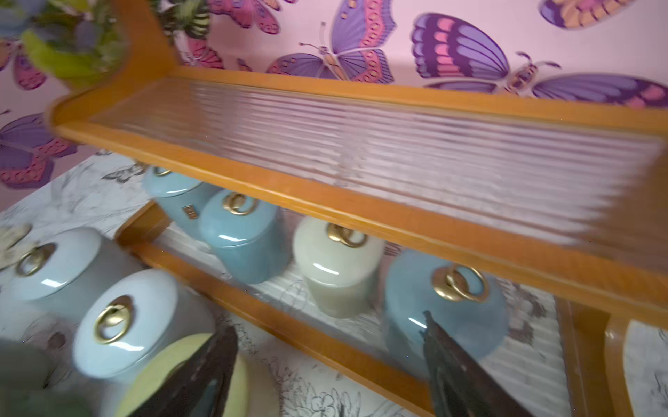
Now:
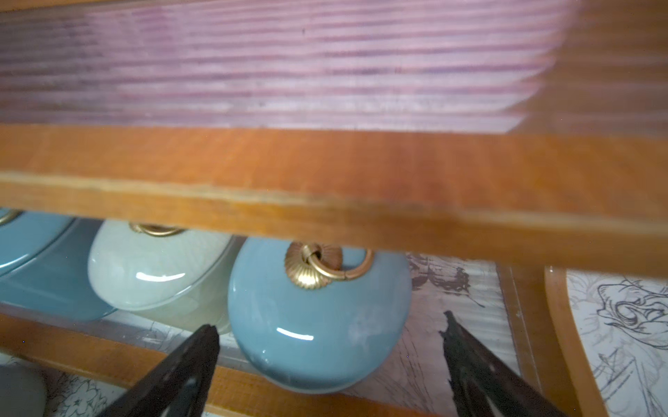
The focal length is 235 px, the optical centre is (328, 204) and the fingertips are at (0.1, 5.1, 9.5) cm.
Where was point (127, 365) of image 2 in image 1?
[276, 321]
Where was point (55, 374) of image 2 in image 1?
[218, 310]
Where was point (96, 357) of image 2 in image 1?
[255, 308]
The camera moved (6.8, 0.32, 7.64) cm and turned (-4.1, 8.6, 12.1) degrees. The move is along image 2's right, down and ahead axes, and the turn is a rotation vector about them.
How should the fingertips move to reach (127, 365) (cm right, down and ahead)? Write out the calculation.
In image 1: (276, 321)
Lens distortion: small
Corrected for the turn = (276, 321) rotated by (4.1, -8.6, -12.1) degrees = (265, 317)
Parallax in x = 265 - 127 = 138 px
Pixels from centre = 265 - 328 = -63 px
Depth = (focal length * move right - pixels from centre * move ahead) / parallax = (235 * 6.8 - (-63) * 7.64) / 138 = (1598 - (-481.32)) / 138 = 2079.32 / 138 = 15.1 cm
Right of the camera: about -12.9 cm
Down from the camera: about 9.7 cm
From the fingertips = (right, down, depth) - fingertips = (-12.9, 9.7, 15.1) - (0.1, 5.1, 9.5) = (-13.0, 4.6, 5.6) cm
Between the fingers? no
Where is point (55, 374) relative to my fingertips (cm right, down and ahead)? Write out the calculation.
In image 1: (218, 310)
Lens distortion: small
Corrected for the turn = (218, 310) rotated by (4.1, -8.6, -12.1) degrees = (201, 323)
Parallax in x = 201 - 55 = 146 px
Pixels from centre = 201 - 328 = -127 px
Depth = (focal length * move right - pixels from centre * move ahead) / parallax = (235 * 6.8 - (-127) * 7.64) / 146 = (1598 - (-970.28)) / 146 = 2568.28 / 146 = 17.6 cm
Right of the camera: about -20.5 cm
Down from the camera: about 11.9 cm
From the fingertips = (right, down, depth) - fingertips = (-20.5, 11.9, 17.6) - (0.1, 5.1, 9.5) = (-20.6, 6.8, 8.1) cm
Between the fingers? no
